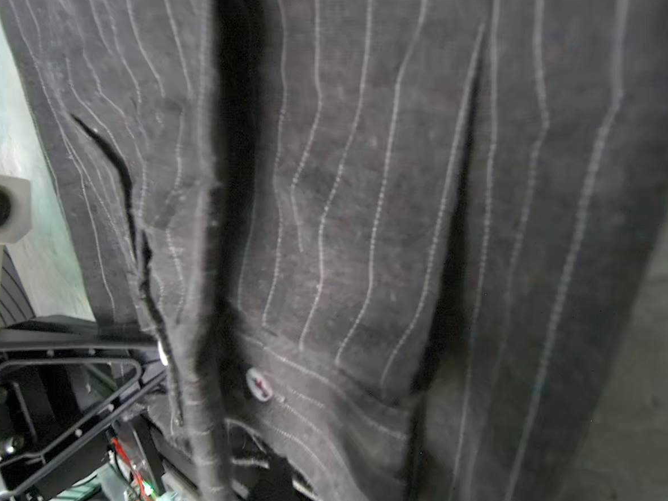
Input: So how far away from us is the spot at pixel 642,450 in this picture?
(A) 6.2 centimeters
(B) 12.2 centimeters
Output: (A)
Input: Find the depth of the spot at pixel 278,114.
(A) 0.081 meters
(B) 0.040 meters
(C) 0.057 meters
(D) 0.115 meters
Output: (A)
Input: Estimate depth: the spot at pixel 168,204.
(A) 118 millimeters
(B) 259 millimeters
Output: (A)
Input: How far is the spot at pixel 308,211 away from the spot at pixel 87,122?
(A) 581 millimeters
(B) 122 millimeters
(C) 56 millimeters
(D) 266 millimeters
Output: (B)
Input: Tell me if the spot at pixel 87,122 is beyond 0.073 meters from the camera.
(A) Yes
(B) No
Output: (A)
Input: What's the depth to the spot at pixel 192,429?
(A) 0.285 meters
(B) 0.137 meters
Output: (B)
